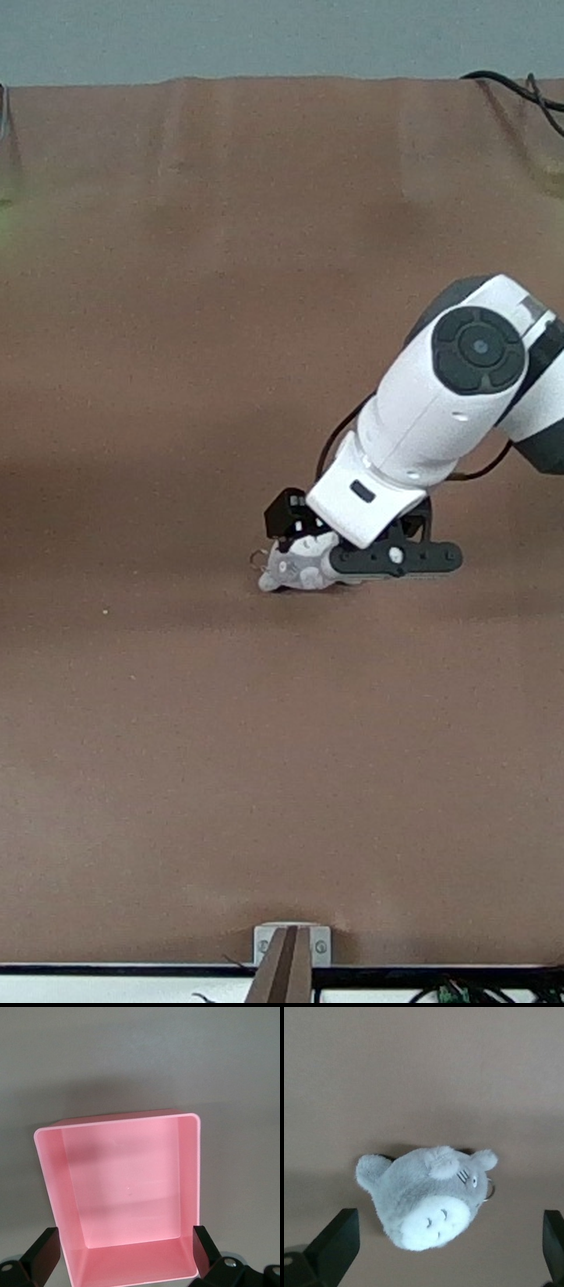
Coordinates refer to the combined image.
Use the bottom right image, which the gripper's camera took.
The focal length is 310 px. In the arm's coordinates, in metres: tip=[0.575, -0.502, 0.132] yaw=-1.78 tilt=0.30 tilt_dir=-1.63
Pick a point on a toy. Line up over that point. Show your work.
Toy: at (424, 1195)
Where the gripper would land: (431, 1195)
Gap right in the picture ≈ -0.006 m
Gap up in the picture ≈ 0.000 m
Picture right, in the arm's axes = (cos(yaw), sin(yaw)) = (cos(-1.78), sin(-1.78)) = (-0.208, -0.978)
Picture up, in the arm's axes = (-sin(yaw), cos(yaw)) = (0.978, -0.208)
Move = gap right × picture right + gap up × picture up = -0.006 × (-0.208, -0.978) + 0.000 × (0.978, -0.208) = (0.001, 0.006) m
New position = tip + move = (0.575, -0.502) + (0.001, 0.006) = (0.576, -0.496) m
Distance to move = √(0.001² + 0.006²) = 0.006 m
Lined up before the move (within 0.02 m)? 0.006 < 0.02, so yes
